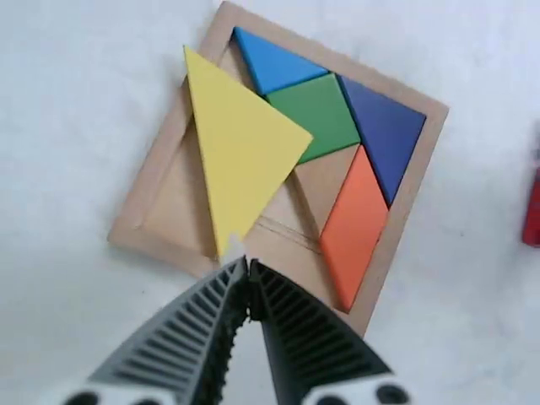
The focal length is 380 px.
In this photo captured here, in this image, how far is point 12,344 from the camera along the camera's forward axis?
155 millimetres

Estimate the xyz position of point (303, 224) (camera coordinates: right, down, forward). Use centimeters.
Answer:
(1.5, 0.9, 17.4)

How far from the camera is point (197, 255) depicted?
161 mm

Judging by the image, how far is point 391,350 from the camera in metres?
0.17

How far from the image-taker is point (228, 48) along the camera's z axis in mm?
178

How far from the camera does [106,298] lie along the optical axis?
0.16 m

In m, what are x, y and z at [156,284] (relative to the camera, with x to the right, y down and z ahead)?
(-0.049, 0.035, 0.164)

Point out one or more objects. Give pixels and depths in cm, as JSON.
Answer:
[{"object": "square wooden tray", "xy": [169, 206], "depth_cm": 16.5}, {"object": "large yellow triangle", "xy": [240, 151], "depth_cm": 16.3}, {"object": "light blue triangle", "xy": [273, 62], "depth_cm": 17.5}, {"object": "orange parallelogram", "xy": [354, 229], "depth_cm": 17.1}, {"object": "green square", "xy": [317, 114], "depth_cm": 17.4}, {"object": "dark blue triangle", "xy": [385, 135], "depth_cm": 17.7}]

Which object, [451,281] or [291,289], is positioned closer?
[291,289]

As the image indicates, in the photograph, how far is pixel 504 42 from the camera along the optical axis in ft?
0.64

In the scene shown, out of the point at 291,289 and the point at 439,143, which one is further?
the point at 439,143

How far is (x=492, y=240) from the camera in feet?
0.61

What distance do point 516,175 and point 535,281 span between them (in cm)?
5.3

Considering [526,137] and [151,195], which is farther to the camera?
[526,137]

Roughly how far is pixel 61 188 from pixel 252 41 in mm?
106

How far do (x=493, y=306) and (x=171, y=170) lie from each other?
0.537 ft

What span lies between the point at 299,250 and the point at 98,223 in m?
0.09

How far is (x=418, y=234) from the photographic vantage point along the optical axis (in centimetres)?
18.1
